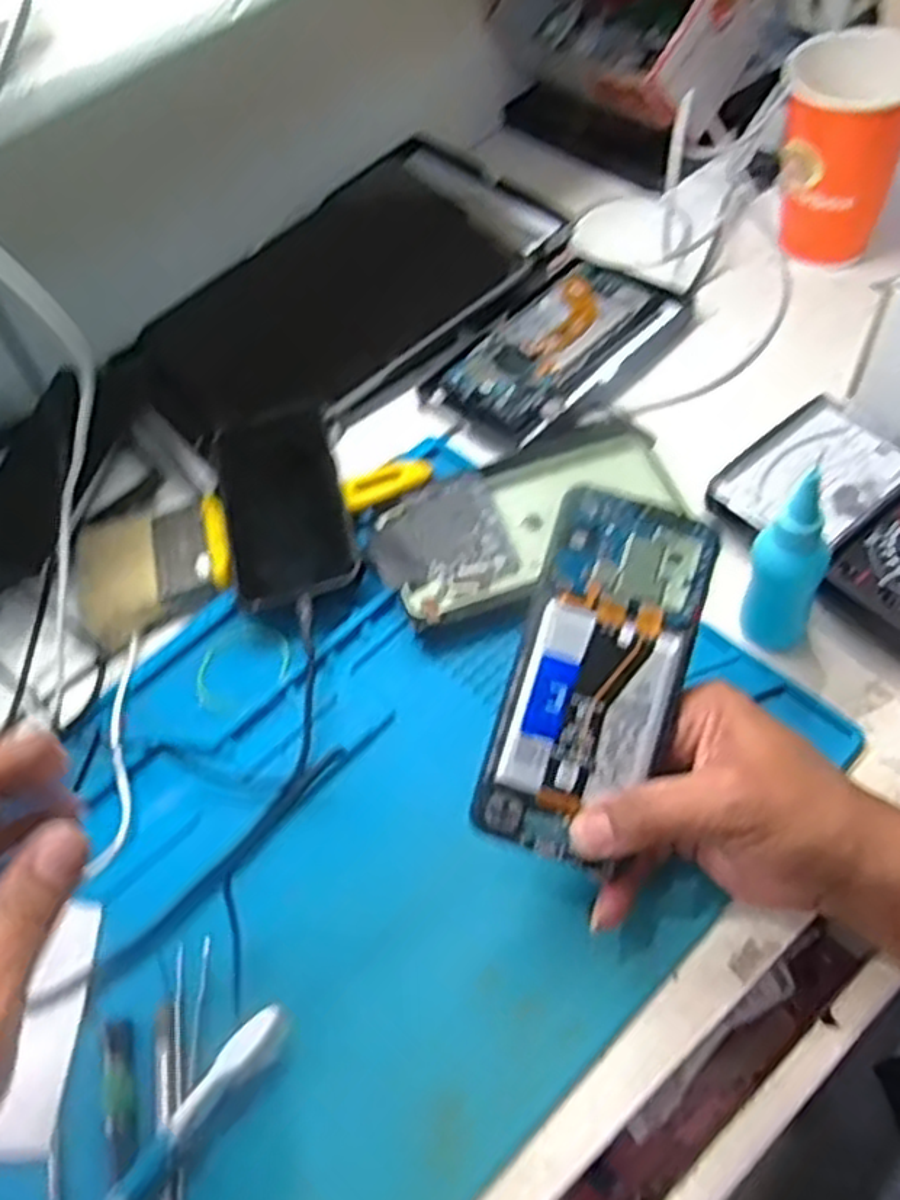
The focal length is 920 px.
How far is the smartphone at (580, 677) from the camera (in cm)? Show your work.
Opposite edges: (651, 505), (543, 856)
True size parallel to the image plane ≈ 16.1 cm
Size in the image = sqrt((651 - 543)^2 + (856 - 505)^2) = 367 px
Distance from the camera = focal length * true size / size in the image = 920 * 16.1 / 367 = 40.4 cm
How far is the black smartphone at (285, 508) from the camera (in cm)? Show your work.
Opposite edges: (263, 413), (308, 597)
True size parallel to the image plane ≈ 11.4 cm
Size in the image = sqrt((308 - 263)^2 + (597 - 413)^2) = 189 px
Distance from the camera = focal length * true size / size in the image = 920 * 11.4 / 189 = 55.5 cm
